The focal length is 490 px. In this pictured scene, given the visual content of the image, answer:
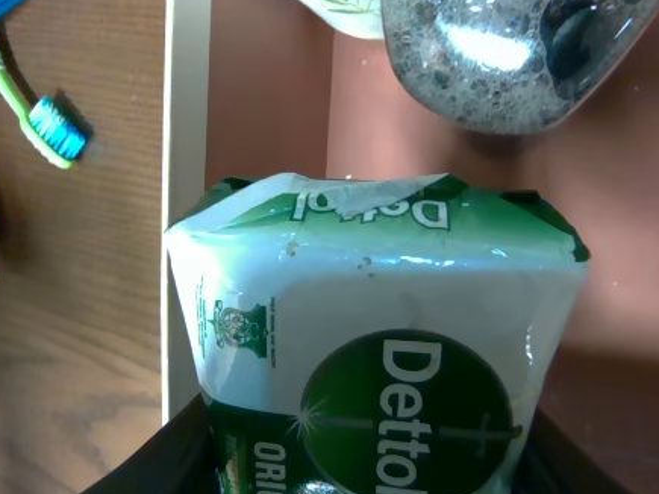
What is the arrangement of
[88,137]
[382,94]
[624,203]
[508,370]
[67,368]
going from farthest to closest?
[67,368]
[88,137]
[382,94]
[624,203]
[508,370]

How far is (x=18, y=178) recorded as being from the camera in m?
0.25

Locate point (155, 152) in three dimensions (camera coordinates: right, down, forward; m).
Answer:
(-0.075, -0.041, 0.218)

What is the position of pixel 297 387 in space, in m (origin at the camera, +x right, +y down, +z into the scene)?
(-0.004, 0.019, 0.068)

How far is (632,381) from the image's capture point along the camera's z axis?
162mm

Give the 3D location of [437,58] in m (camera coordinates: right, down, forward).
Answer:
(0.018, -0.031, 0.078)

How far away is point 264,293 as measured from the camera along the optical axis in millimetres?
64

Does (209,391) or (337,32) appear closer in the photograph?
(209,391)

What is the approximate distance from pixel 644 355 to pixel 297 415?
0.474 feet

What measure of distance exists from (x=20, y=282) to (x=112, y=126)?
0.323 ft

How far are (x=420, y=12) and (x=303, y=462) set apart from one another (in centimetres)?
7.1

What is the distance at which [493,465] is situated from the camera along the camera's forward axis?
68mm

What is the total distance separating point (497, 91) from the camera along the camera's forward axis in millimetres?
76

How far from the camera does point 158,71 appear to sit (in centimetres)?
21.2

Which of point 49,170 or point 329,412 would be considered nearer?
point 329,412

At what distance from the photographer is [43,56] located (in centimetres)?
23.3

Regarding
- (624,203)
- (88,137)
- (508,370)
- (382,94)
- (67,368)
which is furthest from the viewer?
(67,368)

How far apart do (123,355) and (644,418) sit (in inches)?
8.69

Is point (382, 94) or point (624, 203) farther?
point (382, 94)

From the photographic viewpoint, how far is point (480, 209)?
66 millimetres

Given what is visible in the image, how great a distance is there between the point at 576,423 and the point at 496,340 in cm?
13.9

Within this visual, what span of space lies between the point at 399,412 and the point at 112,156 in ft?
0.66

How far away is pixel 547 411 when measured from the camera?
0.569 feet
